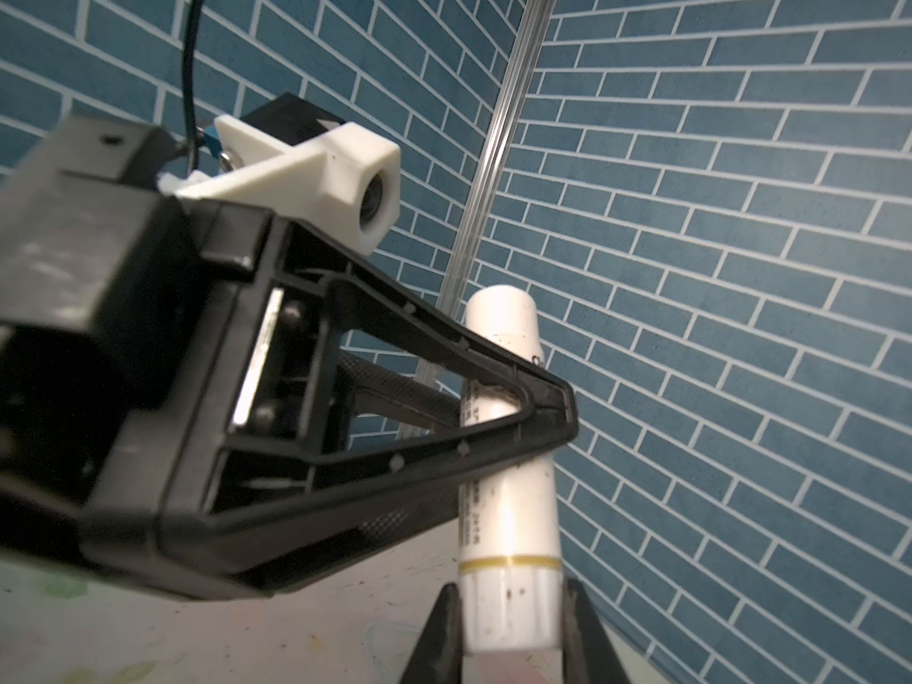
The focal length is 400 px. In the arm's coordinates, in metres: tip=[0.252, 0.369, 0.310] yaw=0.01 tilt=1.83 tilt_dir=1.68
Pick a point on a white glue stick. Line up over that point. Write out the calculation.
White glue stick: pixel (510, 517)
Spot straight below the gripper: (501, 602)
Gap right in the image ≈ -0.005 m, ignoring height (the point only appears right of the landing spot because of the viewpoint)
Gap up in the image ≈ -0.002 m
Image right, in the arm's axes = (cos(yaw), sin(yaw)) = (cos(0.01), sin(0.01)) = (1.000, 0.010)
Image up, in the arm's axes = (-sin(yaw), cos(yaw)) = (-0.010, 1.000)
Move = gap right · image right + gap up · image up = -0.005 · (1.000, 0.010) + (-0.002) · (-0.010, 1.000) = (-0.005, -0.002) m
New position = tip + move = (0.252, 0.369) + (-0.005, -0.002) = (0.247, 0.367) m
Length of the move = √((-0.005)² + (-0.002)²) = 0.005 m
Lined up already (within 0.02 m)? 0.005 < 0.02, so yes
